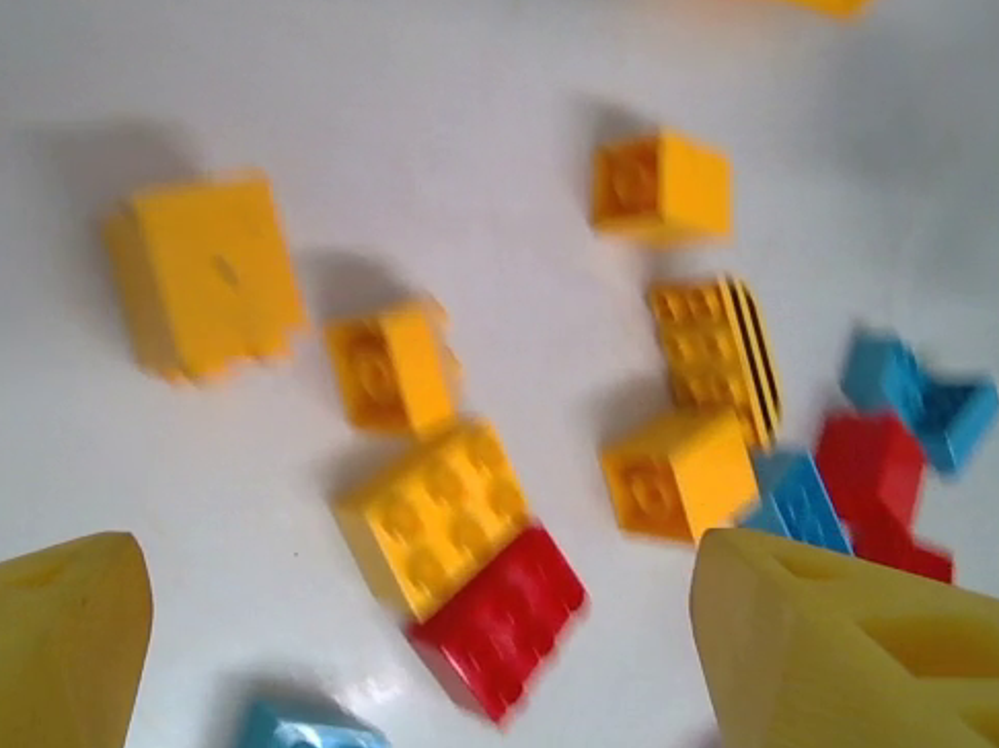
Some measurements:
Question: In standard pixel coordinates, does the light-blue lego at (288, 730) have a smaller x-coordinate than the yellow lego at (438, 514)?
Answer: yes

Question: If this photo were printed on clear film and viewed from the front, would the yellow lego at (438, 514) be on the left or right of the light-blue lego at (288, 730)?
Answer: right

